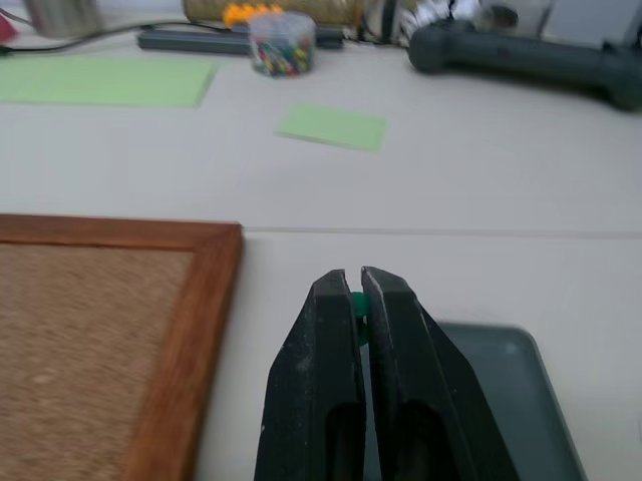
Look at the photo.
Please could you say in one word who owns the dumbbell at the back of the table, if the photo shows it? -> Unknown
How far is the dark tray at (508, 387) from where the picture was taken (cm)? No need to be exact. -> The range from the camera to the dark tray at (508, 387) is 15 centimetres.
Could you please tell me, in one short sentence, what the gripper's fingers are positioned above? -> The gripper's fingers are above a dark tray.
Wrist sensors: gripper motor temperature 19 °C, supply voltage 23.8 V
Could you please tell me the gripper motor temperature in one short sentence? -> The gripper motor temperature is 19 °C.
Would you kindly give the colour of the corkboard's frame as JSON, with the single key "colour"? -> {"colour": "brown"}
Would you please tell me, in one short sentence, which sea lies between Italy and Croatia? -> The Adriatic Sea lies between Italy and Croatia.
